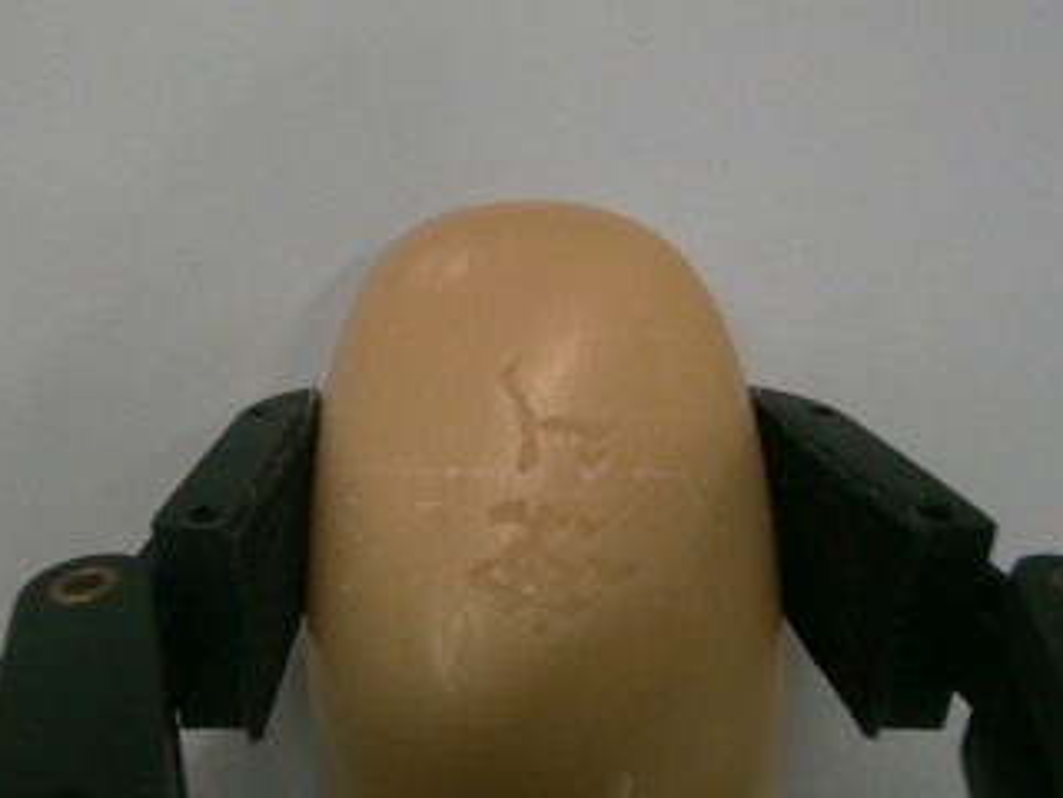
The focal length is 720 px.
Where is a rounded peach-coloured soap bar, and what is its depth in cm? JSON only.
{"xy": [546, 646], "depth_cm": 7.2}
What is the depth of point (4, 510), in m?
0.108
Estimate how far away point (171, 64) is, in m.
0.137
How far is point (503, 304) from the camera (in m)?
0.086
